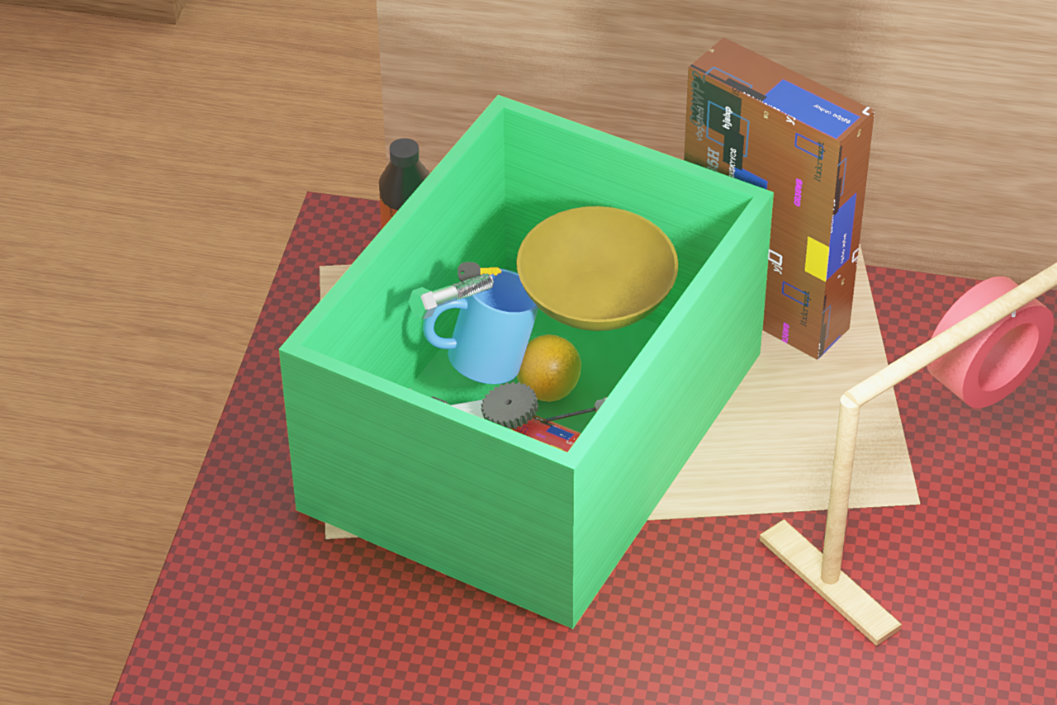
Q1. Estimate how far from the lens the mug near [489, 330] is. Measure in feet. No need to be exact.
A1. 8ft

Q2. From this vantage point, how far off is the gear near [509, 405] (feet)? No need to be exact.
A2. 8ft

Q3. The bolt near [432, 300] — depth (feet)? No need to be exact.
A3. 8ft

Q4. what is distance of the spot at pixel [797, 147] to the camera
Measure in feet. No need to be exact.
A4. 8ft

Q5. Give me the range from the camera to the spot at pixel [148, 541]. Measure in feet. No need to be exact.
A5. 11ft

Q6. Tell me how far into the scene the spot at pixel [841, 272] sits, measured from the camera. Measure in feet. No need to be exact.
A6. 8ft

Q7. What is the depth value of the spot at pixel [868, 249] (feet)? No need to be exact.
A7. 11ft

